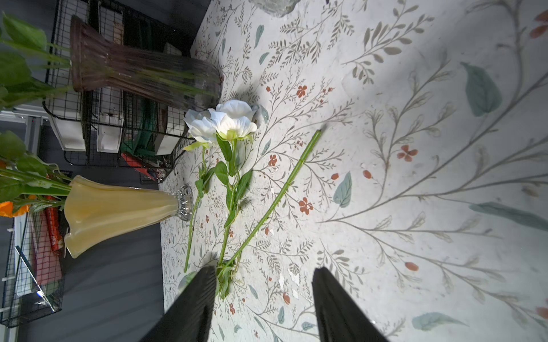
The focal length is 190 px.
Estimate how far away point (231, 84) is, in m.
0.353
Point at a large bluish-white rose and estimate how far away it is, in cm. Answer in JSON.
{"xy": [233, 114], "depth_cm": 26.8}
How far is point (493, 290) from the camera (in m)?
0.114
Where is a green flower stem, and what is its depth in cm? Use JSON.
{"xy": [318, 132], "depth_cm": 20.4}
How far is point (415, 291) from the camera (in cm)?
14.2
